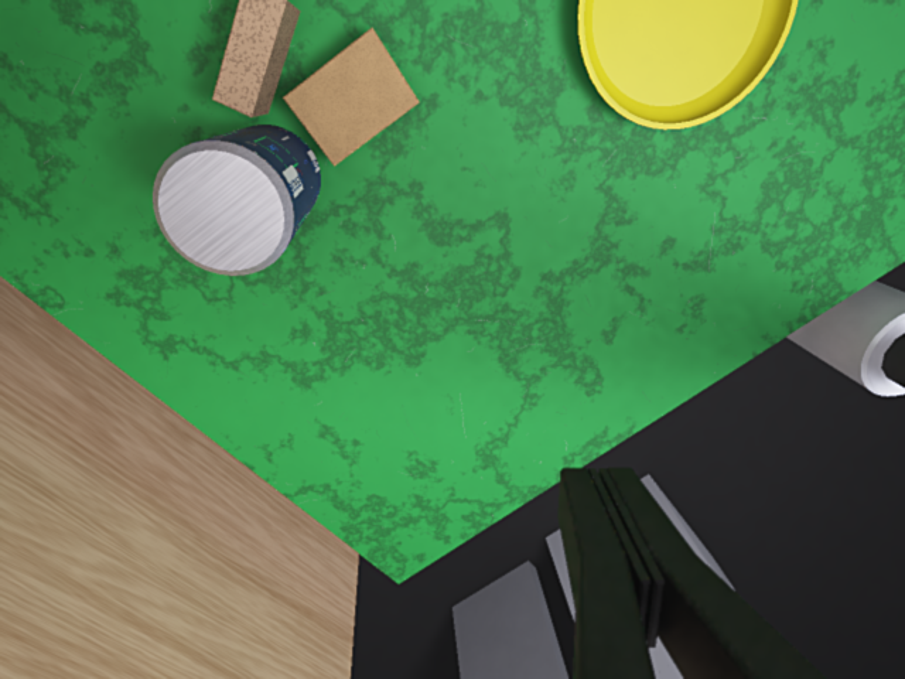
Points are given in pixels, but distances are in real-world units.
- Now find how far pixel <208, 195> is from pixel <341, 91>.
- 11.9 centimetres
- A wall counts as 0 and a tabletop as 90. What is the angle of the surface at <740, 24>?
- 90°
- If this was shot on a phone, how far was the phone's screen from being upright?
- 63°
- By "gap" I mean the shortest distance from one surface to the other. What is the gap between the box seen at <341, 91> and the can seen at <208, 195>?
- 0.9 centimetres
